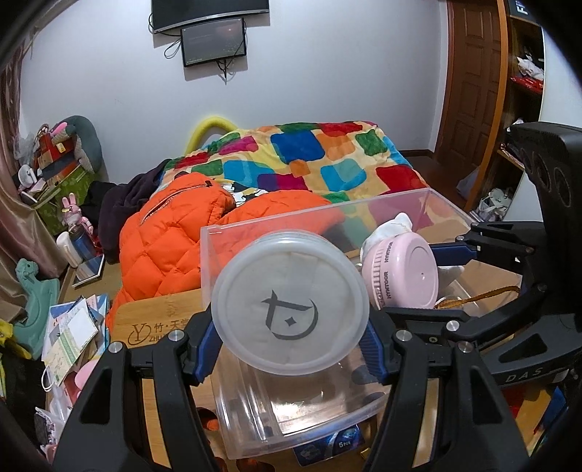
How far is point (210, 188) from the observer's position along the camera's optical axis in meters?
0.340

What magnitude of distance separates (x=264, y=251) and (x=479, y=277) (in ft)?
0.768

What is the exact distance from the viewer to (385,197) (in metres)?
0.213

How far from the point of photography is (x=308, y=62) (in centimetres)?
123.2

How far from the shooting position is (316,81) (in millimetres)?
1346

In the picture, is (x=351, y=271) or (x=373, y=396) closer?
(x=351, y=271)

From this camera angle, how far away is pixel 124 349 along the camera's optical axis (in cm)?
5.8

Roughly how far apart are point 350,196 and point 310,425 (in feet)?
1.860

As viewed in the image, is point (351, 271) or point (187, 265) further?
point (187, 265)

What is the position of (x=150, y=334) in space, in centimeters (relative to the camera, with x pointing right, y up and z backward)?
(-14.0, -9.9, -17.3)

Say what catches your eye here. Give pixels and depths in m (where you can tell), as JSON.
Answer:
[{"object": "blue packet", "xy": [335, 440]}, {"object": "colourful quilt", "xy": [309, 155], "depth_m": 0.694}, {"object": "bamboo board", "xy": [159, 320], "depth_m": 0.188}, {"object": "round translucent white jar", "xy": [290, 306], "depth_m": 0.083}, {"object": "orange puffer jacket", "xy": [170, 232], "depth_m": 0.285}, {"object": "clear plastic bin", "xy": [254, 232]}]

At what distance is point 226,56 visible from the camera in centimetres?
100.8

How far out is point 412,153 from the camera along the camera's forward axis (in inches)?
80.47

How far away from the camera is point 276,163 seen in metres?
0.701

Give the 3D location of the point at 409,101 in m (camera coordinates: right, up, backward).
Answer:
(1.114, 1.256, -1.615)

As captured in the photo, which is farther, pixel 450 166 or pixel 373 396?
pixel 450 166

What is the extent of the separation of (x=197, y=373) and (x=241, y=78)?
1.599m

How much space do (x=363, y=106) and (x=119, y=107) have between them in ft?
6.155
